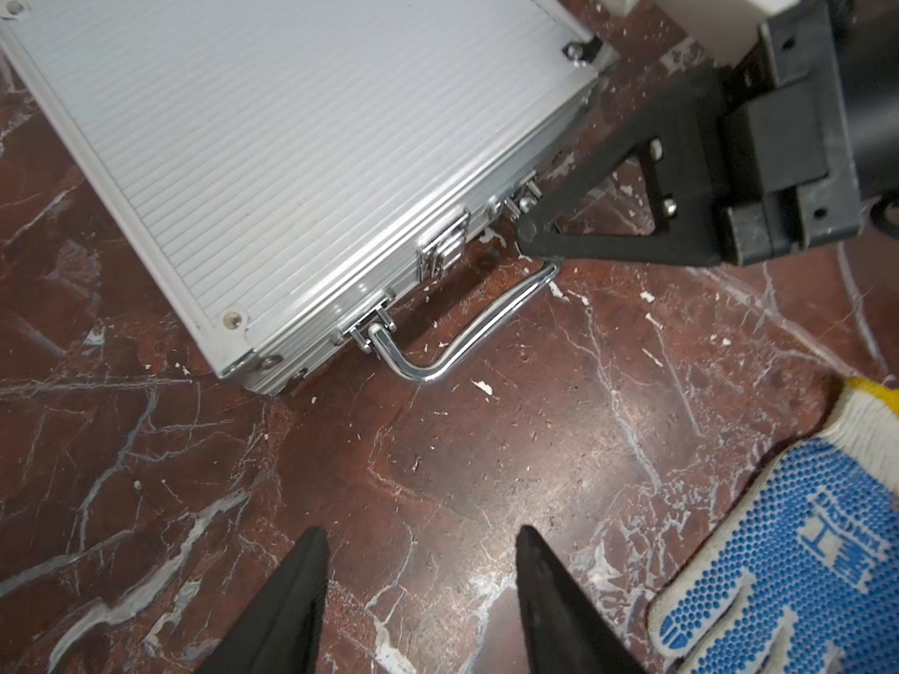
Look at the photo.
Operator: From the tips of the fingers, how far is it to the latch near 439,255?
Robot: Close to 12.9 cm.
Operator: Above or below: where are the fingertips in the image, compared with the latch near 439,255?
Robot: In the image, the fingertips are below the latch near 439,255.
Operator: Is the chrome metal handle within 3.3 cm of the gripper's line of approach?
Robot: no
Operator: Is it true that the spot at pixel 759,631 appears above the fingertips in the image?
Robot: No.
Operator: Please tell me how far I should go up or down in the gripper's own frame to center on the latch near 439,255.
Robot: The gripper should go 3.3 cm up.
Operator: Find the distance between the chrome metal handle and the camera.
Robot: It's about 20.8 cm away.
